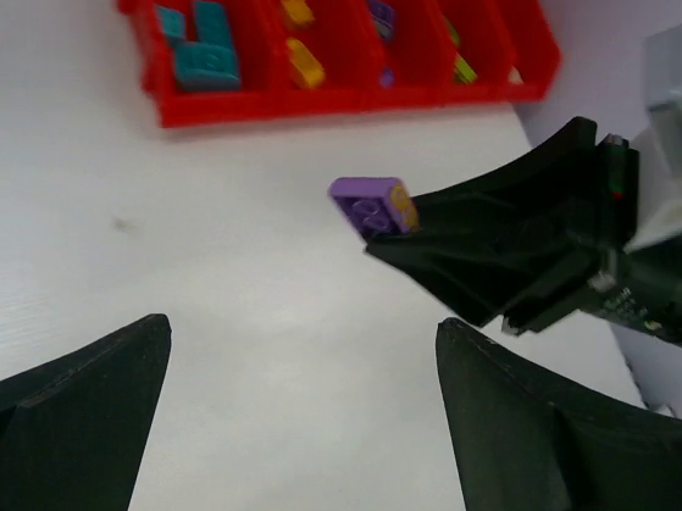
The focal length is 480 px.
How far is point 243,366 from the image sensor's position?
1.397ft

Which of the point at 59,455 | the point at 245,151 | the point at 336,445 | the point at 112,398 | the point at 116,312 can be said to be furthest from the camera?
the point at 245,151

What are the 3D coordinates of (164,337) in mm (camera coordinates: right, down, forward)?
(-54, 25, 142)

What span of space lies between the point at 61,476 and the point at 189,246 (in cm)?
36.2

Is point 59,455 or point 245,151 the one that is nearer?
point 59,455

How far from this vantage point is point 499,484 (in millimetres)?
97

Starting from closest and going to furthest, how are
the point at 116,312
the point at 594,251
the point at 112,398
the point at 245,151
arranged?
the point at 112,398, the point at 594,251, the point at 116,312, the point at 245,151

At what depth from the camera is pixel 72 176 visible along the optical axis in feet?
1.298

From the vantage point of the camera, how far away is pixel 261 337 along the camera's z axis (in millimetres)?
444

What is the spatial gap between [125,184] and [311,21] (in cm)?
29.2

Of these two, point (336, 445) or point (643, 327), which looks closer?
point (643, 327)

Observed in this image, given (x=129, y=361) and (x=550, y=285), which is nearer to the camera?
(x=129, y=361)

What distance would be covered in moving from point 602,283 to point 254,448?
0.322 metres

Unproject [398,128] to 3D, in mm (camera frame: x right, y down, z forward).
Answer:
(73, -162, 619)

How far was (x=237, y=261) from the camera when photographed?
453mm

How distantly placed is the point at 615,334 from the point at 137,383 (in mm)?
811

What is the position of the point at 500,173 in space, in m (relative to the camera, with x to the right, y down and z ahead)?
(0.078, -0.040, 0.238)

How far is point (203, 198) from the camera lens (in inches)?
17.83

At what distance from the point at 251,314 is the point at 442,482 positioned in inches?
10.72

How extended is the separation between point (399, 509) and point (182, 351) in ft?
0.872

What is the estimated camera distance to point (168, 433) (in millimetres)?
377

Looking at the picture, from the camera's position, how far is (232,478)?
0.393m

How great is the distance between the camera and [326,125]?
55.9cm
